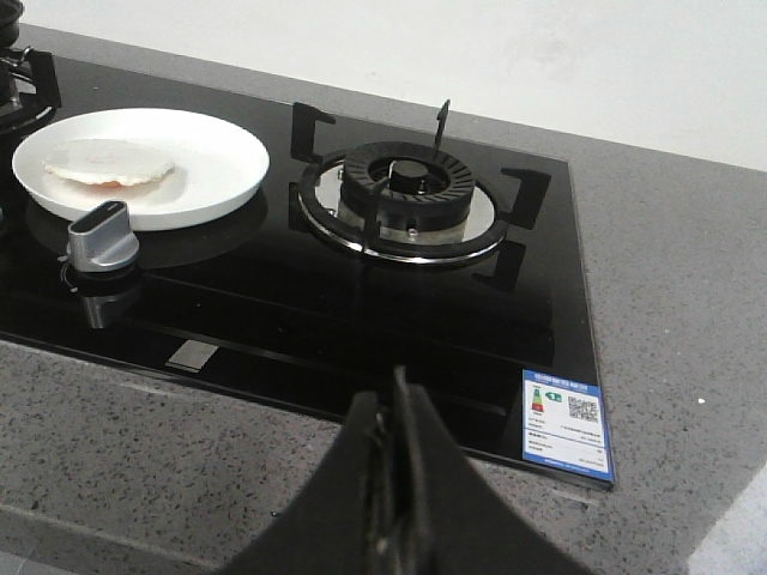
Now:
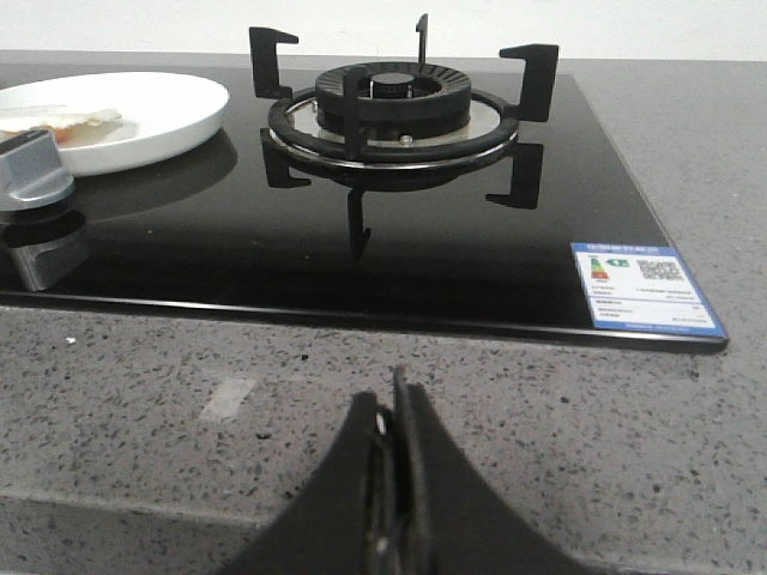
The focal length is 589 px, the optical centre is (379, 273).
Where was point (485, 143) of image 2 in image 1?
[476, 245]
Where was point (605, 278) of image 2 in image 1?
[541, 411]
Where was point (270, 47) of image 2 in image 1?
[309, 122]
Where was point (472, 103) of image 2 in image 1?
[474, 193]
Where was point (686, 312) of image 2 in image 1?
[591, 454]
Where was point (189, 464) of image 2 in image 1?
[224, 530]
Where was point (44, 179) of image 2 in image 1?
[118, 245]
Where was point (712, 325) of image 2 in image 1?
[606, 470]
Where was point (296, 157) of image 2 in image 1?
[319, 232]
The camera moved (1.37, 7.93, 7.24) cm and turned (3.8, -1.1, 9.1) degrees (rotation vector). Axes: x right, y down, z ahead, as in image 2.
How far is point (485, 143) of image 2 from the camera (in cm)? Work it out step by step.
In image 1: (476, 245)
Lens distortion: small
Corrected for the turn = (476, 245) rotated by (-3.8, 1.1, -9.1) degrees = (485, 268)
Shift in y = 268 - 143 = 125 px
Pixels from centre = 268 - 273 = -5 px
Depth = (focal length · move down - pixels from centre · move ahead) / shift = (589 · 7.93 - (-5) · 7.24) / 125 = (4670.77 - (-36.2)) / 125 = 4706.97 / 125 = 37.7 cm
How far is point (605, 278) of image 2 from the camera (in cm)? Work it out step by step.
In image 1: (541, 411)
Lens distortion: small
Corrected for the turn = (541, 411) rotated by (-3.8, 1.1, -9.1) degrees = (579, 425)
Shift in y = 425 - 278 = 147 px
Pixels from centre = 425 - 273 = 152 px
Depth = (focal length · move down - pixels from centre · move ahead) / shift = (589 · 7.93 - 152 · 7.24) / 147 = (4670.77 - 1100.48) / 147 = 3570.29 / 147 = 24.3 cm
